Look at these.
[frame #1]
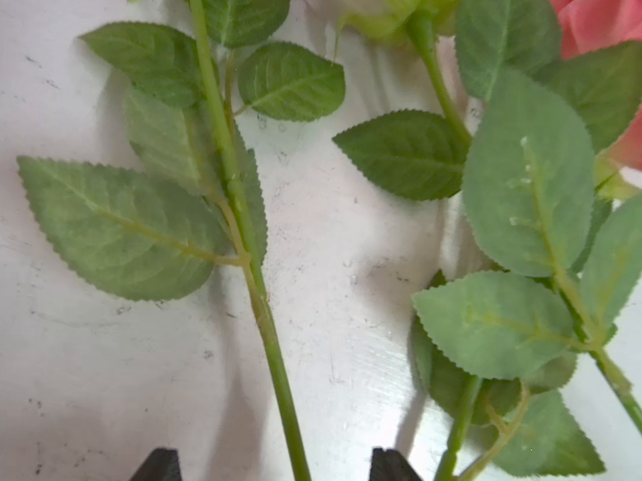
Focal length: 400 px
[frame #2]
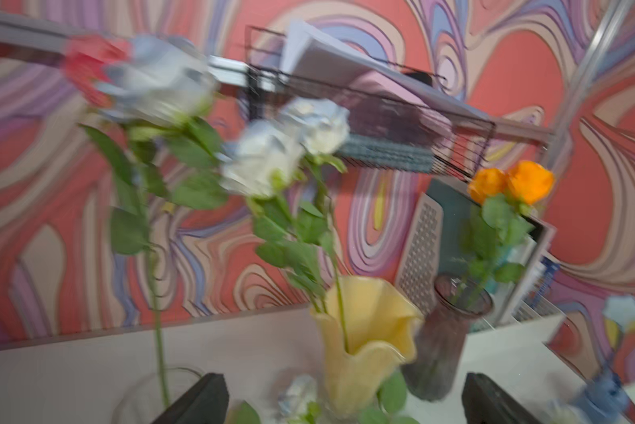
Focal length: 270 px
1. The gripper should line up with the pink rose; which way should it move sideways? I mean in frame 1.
right
